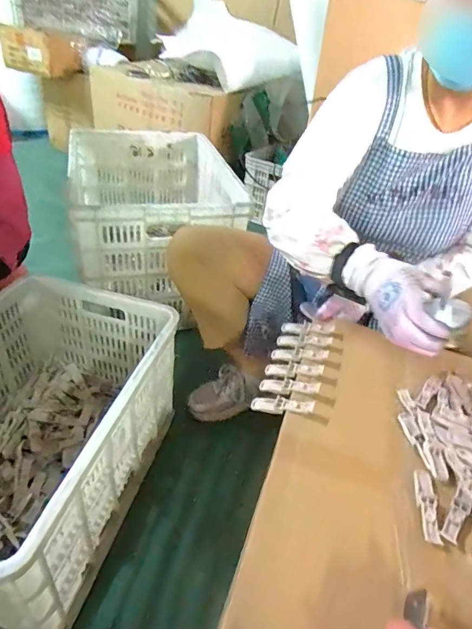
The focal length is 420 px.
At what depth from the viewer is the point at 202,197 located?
1634mm

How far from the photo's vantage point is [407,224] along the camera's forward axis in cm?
80.0

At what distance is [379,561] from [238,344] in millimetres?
596

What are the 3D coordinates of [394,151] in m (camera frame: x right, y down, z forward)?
(0.283, -0.291, 0.747)

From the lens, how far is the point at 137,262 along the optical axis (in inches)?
44.29

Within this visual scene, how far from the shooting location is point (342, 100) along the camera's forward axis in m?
0.77

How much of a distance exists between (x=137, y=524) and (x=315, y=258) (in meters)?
0.58

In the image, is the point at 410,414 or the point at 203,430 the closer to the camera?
the point at 410,414

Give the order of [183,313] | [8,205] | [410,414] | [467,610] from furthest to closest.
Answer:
[183,313] → [8,205] → [410,414] → [467,610]

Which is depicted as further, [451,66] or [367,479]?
[451,66]

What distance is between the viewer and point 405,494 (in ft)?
1.77

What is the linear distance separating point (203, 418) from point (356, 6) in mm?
1419

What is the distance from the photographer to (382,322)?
612 millimetres

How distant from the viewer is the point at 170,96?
179.7 cm

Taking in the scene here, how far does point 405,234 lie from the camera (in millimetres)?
811

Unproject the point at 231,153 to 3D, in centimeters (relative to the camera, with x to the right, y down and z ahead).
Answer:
(-2.2, -77.0, 200.1)

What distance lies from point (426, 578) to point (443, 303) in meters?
0.34

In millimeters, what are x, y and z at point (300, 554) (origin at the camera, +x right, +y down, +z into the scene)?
(71, 265, 462)

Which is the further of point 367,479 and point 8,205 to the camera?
point 8,205

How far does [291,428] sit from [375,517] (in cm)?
15.5

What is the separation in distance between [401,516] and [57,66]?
2476mm

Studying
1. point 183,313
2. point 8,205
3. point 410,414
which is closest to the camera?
point 410,414

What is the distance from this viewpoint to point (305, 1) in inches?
63.43
